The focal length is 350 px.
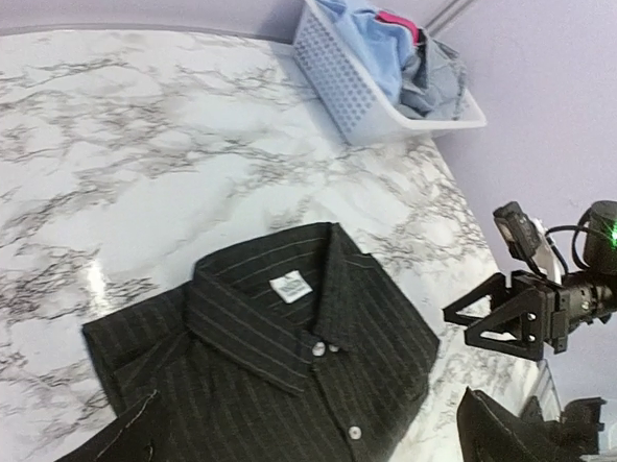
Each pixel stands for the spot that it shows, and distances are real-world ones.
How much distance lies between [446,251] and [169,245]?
39.5 cm

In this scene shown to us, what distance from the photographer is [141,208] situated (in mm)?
280

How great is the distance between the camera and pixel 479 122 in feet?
1.819

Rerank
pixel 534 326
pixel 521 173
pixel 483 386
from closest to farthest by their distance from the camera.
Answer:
pixel 534 326, pixel 483 386, pixel 521 173

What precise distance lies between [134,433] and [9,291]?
8.34 inches

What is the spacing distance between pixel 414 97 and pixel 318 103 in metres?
0.143

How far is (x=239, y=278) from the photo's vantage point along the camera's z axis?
0.253 meters

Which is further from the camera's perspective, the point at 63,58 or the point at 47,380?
the point at 63,58

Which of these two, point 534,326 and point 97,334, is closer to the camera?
point 97,334

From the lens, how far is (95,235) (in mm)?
249

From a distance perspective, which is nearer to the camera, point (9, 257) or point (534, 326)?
point (9, 257)

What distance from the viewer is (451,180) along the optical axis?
2.013ft

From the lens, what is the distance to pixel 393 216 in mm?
465

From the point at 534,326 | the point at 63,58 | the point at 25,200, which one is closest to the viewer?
the point at 25,200

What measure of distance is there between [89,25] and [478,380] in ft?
2.277

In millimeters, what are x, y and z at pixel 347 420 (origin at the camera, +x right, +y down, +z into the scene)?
(32, 156, 260)

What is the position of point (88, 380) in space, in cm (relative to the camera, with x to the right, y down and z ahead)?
(-15.8, 10.6, 20.2)

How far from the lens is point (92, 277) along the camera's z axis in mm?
235

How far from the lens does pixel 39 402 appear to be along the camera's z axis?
17.5 centimetres

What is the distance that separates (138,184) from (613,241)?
44.9cm

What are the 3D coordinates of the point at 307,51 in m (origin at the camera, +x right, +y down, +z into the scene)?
(-0.002, -0.256, 0.459)

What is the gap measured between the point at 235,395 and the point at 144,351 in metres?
0.070

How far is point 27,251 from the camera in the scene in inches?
8.28
